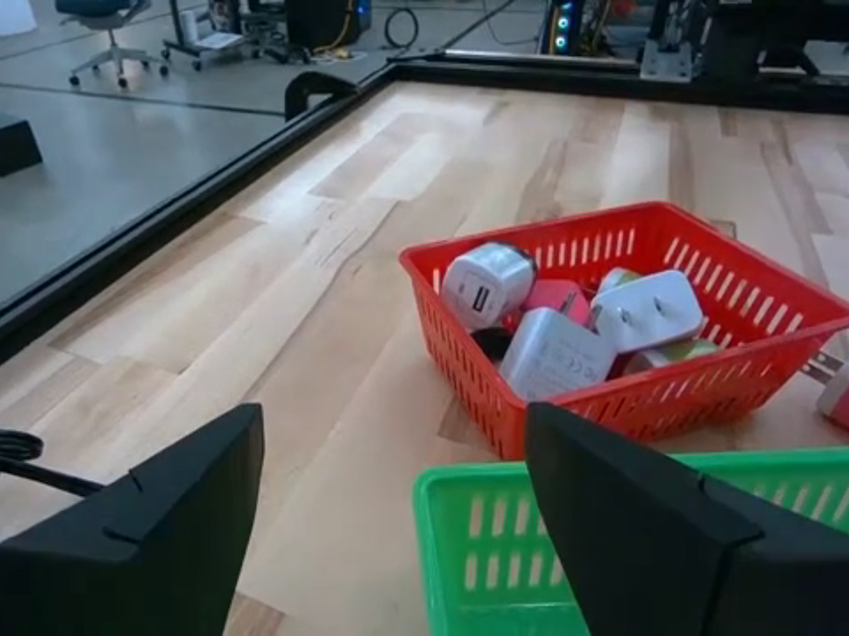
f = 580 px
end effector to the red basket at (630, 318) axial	12.8 cm
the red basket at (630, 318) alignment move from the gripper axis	right: 10.8 cm; down: 2.4 cm
